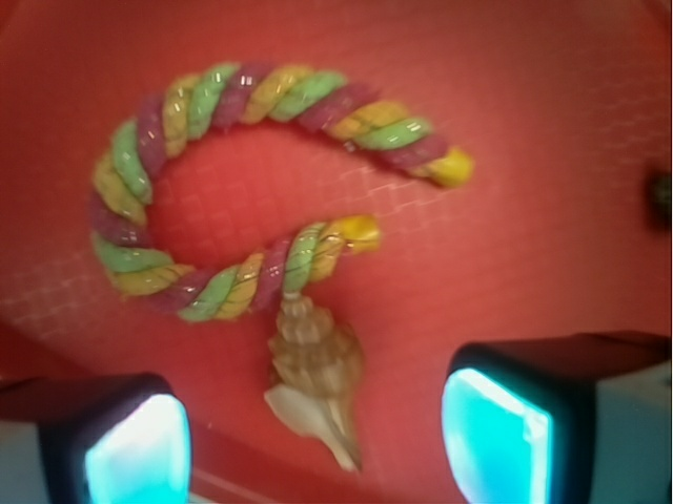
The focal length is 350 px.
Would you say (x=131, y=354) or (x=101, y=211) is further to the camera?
(x=131, y=354)

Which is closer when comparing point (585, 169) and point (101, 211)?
point (101, 211)

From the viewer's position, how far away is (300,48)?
0.107 meters

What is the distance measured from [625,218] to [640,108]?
4.5cm

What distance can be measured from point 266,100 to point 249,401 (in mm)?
100

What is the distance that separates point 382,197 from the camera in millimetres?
116

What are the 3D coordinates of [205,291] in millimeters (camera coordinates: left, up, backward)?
(34, -10, -102)

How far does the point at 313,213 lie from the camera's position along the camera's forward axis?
0.377 feet

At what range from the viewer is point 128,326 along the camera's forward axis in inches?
4.50

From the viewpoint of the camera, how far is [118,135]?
0.308ft

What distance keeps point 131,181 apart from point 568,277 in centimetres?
15.6

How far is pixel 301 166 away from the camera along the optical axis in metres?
0.112

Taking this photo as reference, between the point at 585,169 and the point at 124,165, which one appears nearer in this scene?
the point at 124,165

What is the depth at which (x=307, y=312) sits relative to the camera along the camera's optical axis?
0.097m

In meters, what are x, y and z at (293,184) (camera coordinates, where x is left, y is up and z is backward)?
(0.008, 0.024, -0.113)

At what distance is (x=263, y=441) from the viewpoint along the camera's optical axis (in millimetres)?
126

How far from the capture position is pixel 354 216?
10.9 centimetres

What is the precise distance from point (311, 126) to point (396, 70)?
37 mm

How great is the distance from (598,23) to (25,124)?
0.206 meters

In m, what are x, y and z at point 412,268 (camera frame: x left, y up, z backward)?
(-0.033, -0.004, -0.121)

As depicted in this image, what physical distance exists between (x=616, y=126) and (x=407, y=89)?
8.7 cm
